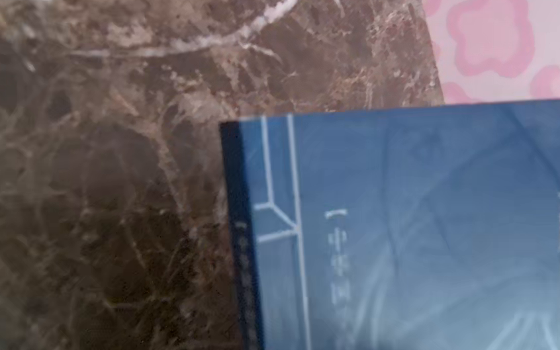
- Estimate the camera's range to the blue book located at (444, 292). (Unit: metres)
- about 0.094m
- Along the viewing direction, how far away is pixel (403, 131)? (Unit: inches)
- about 3.7in
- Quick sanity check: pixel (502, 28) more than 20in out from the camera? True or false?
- false
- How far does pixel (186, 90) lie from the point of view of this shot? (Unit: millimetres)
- about 146mm
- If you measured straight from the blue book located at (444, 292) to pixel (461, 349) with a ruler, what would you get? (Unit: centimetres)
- about 1.4cm
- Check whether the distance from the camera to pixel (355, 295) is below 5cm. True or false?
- false
